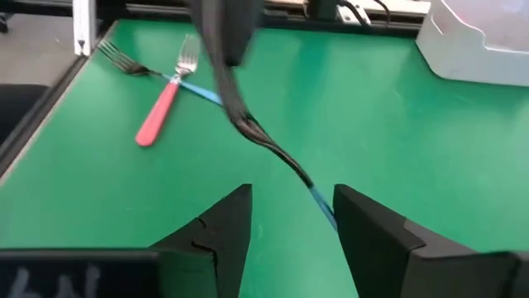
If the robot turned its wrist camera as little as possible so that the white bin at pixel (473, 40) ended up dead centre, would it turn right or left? Right
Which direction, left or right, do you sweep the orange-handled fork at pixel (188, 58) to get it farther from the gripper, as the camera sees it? Left
